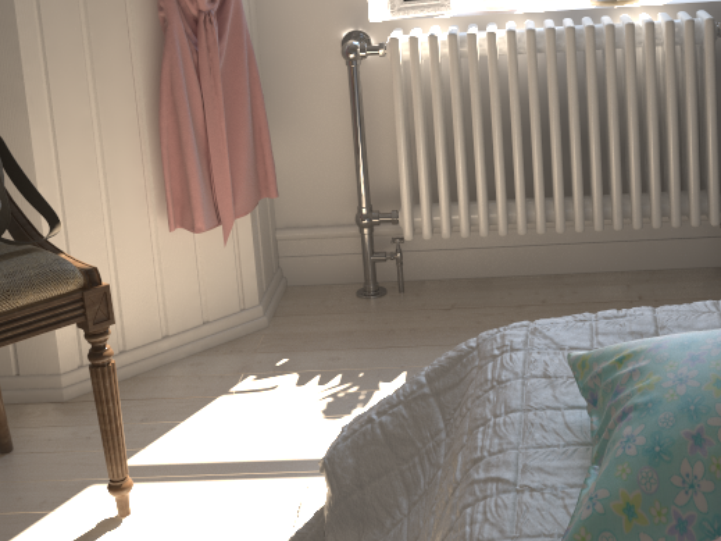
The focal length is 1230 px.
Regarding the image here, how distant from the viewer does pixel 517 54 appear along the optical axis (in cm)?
296

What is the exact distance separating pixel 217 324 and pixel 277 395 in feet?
1.18

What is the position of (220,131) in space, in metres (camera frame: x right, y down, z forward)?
(-0.32, -0.32, 2.81)

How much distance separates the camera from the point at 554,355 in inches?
59.7

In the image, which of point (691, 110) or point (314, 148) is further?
point (314, 148)

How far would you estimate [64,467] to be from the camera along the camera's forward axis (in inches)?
97.9

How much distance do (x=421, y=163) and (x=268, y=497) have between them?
103 centimetres

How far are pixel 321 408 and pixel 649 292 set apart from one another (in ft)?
3.06

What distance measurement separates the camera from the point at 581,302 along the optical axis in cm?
304

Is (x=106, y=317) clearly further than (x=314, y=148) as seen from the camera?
No

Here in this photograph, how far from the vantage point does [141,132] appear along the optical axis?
2.77 meters

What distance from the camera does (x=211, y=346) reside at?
298 centimetres

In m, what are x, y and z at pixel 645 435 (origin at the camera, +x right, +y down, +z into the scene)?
(0.25, 0.14, 1.10)

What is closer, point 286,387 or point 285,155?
point 286,387

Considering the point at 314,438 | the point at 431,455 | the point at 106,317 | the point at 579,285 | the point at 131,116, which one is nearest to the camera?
the point at 431,455

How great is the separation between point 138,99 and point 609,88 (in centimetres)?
111

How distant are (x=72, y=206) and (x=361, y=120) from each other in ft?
2.50

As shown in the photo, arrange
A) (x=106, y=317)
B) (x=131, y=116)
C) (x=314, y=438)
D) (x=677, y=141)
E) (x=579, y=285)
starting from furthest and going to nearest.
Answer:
(x=579, y=285) > (x=677, y=141) > (x=131, y=116) > (x=314, y=438) > (x=106, y=317)

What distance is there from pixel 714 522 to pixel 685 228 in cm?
221

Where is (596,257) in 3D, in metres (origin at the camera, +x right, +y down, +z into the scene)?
(0.62, -0.03, 3.21)

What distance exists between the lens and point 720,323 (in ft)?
4.97

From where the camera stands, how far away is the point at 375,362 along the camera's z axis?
2.82m

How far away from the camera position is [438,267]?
10.7 feet
